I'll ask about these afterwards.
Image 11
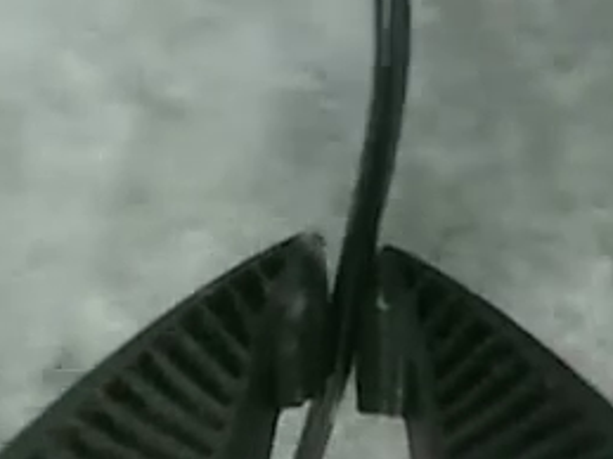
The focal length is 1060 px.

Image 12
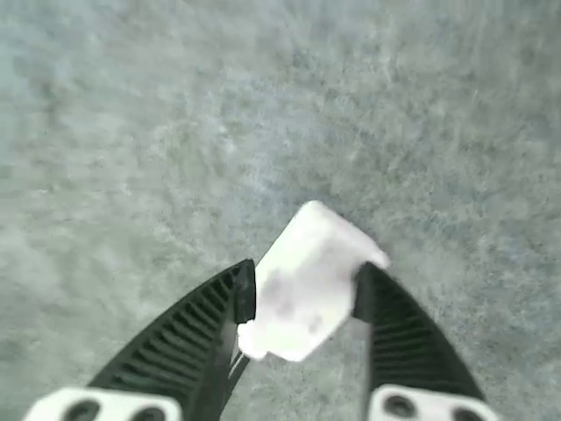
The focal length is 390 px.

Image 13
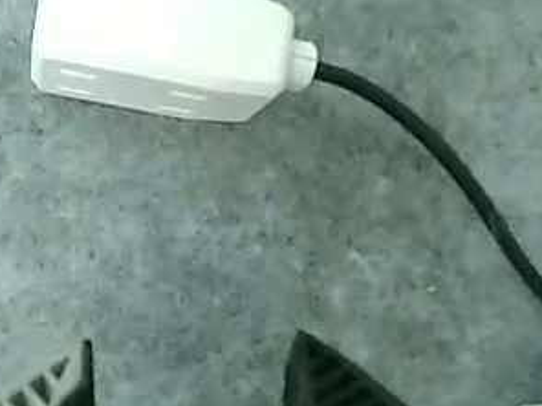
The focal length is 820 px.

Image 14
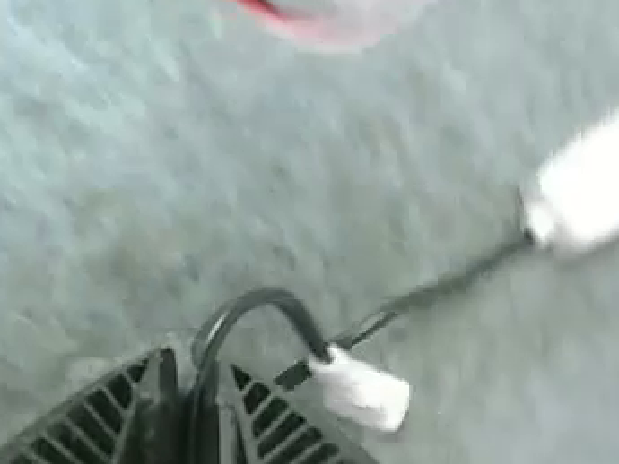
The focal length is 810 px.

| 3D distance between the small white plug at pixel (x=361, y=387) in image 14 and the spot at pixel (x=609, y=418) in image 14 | 0.09 m |
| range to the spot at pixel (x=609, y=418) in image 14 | 0.28 m |
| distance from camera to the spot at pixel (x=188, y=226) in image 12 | 0.15 m |
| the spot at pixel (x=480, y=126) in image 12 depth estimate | 0.13 m |
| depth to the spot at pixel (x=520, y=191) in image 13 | 0.20 m |
